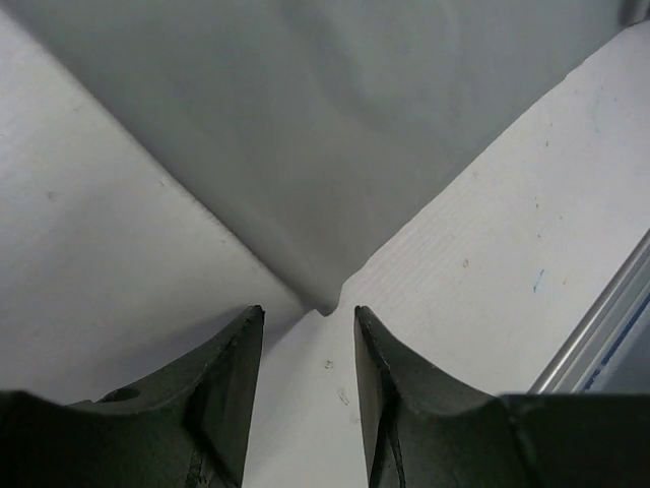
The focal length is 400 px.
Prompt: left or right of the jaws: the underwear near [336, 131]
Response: Right.

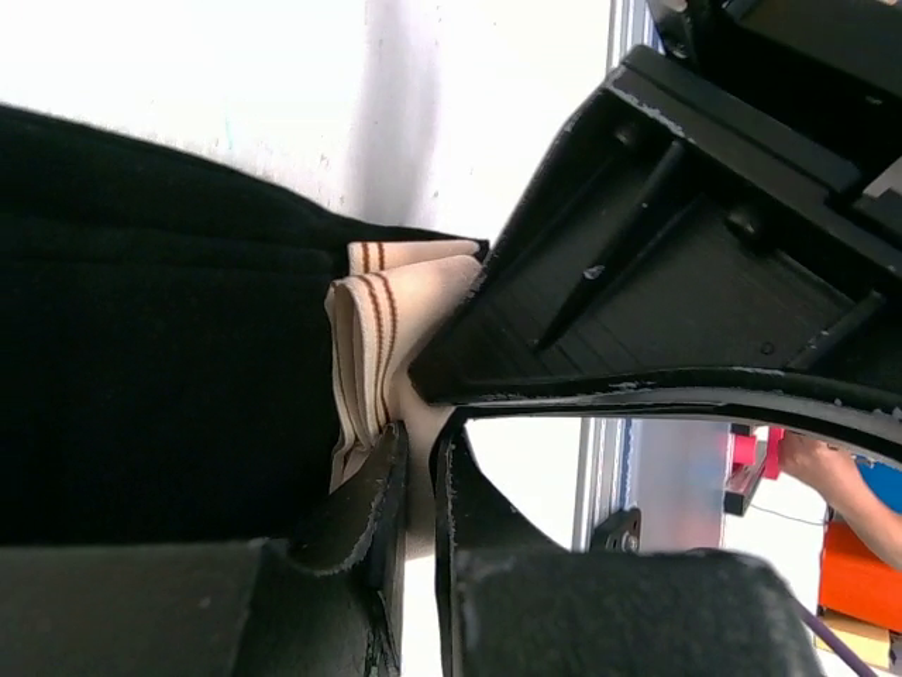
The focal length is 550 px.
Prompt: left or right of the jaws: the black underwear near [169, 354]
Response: Left.

